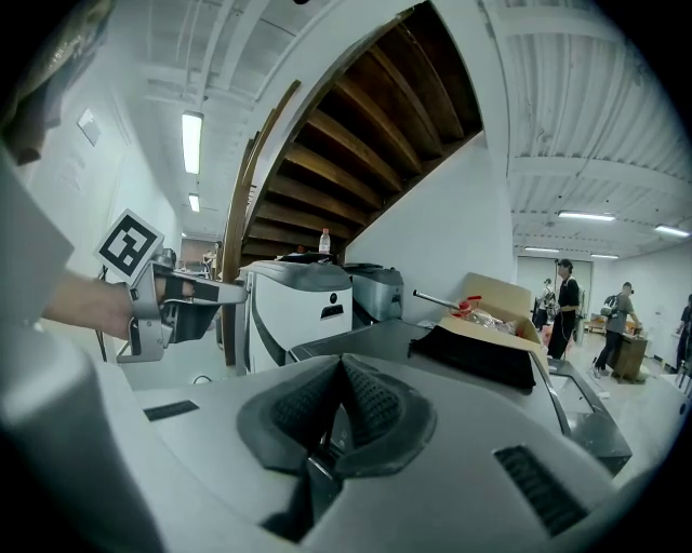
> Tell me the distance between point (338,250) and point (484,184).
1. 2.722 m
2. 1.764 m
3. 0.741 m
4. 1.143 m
2
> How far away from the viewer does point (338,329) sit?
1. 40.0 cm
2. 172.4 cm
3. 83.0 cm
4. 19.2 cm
3
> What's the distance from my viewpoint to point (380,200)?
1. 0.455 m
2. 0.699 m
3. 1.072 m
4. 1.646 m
4
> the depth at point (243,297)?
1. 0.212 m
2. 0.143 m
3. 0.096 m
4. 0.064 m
1
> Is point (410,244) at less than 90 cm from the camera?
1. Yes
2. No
2
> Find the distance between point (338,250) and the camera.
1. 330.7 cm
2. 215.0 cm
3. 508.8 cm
2
